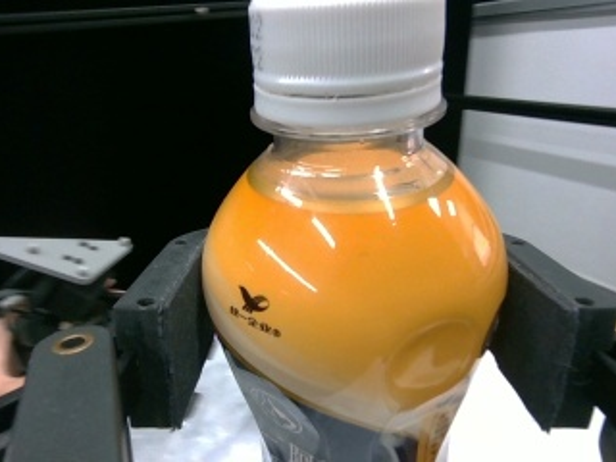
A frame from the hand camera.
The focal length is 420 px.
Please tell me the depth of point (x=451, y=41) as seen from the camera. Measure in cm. 132.4 cm
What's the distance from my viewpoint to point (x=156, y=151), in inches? 47.3 in
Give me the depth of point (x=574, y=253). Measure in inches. 56.4 in
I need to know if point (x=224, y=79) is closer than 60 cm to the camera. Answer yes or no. no
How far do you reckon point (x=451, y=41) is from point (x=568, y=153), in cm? 52.6 cm
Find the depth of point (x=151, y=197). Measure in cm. 124.2 cm
